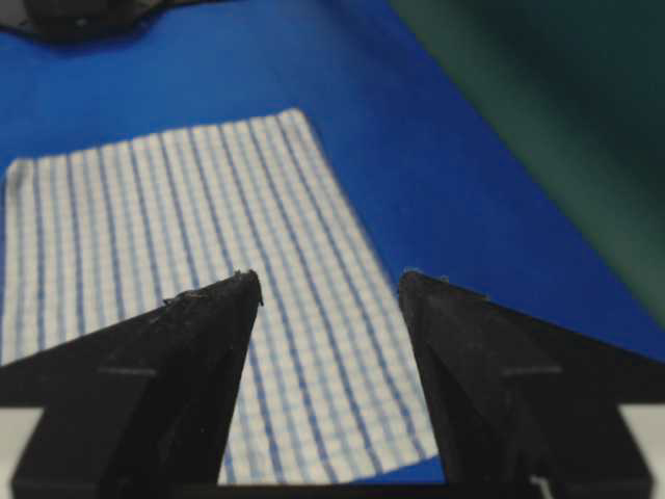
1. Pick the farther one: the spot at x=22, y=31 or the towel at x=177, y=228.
The spot at x=22, y=31 is the farther one.
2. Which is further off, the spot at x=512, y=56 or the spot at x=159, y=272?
The spot at x=512, y=56 is further.
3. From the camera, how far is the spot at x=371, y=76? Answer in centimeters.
Roughly 69.3cm.
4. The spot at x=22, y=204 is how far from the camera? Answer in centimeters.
It's about 55.0cm away.
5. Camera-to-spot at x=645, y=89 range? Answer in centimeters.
Approximately 46.7cm.
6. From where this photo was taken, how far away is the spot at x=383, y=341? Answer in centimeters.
Roughly 45.7cm from the viewpoint.
